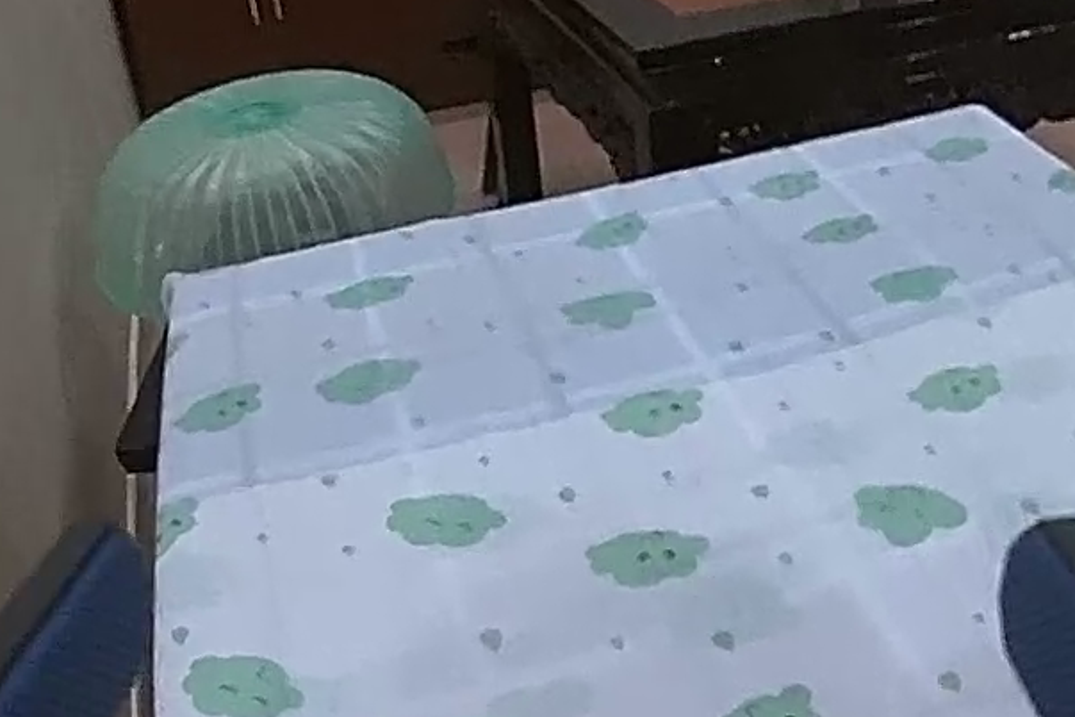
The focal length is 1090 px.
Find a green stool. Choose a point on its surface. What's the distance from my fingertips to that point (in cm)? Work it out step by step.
Where the fingertips would meet: at (564, 508), depth ≈ 13.1 cm
Green stool: at (279, 161), depth ≈ 147.7 cm
Forward = object depth - fingertip depth = 147.7 - 13.1 = 134.6 cm
Right of the fingertips ≈ -39.8 cm
Down from the fingertips ≈ -12.1 cm
Straight-line distance = sqrt(forward^2 + right^2 + down^2) = sqrt(134.6^2 + (-39.8)^2 + (-12.1)^2) = 140.9 cm
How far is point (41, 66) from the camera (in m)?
1.73
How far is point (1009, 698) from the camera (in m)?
0.48
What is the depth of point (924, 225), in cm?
87.7
